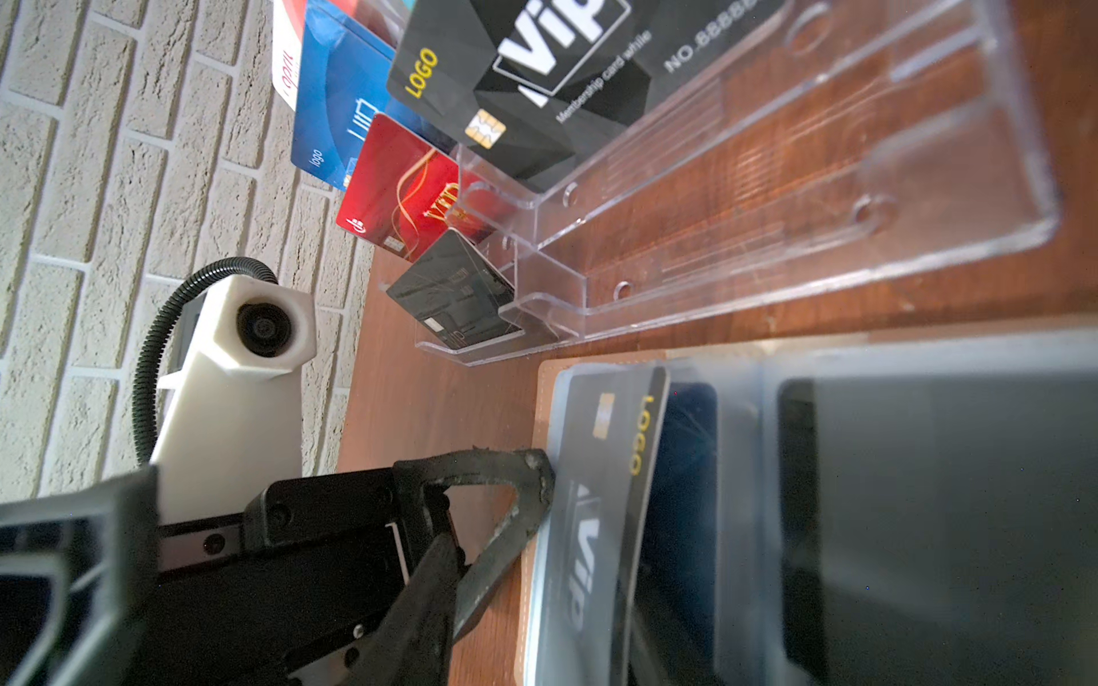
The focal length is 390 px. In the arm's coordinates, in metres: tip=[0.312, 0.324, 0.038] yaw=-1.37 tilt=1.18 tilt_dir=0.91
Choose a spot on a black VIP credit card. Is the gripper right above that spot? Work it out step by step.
Black VIP credit card: pixel (535, 77)
Spot straight below the gripper: (562, 548)
Offset right in the picture ≈ 0.031 m (as if seen from straight overhead; perspective puts the point's pixel left of the landing spot)
Offset up in the picture ≈ 0.103 m
Picture right, in the arm's axes = (cos(yaw), sin(yaw)) = (cos(-1.37), sin(-1.37)) = (0.199, -0.980)
Picture up, in the arm's axes = (-sin(yaw), cos(yaw)) = (0.980, 0.199)
Move = offset right × picture right + offset up × picture up = 0.031 × (0.199, -0.980) + 0.103 × (0.980, 0.199) = (0.107, -0.010) m
Target = tip + move = (0.312, 0.324) + (0.107, -0.010) = (0.419, 0.314) m
Length of the move = √(0.107² + (-0.010)²) = 0.107 m
Lined up (within 0.02 m)? 0.107 ≥ 0.02, so no
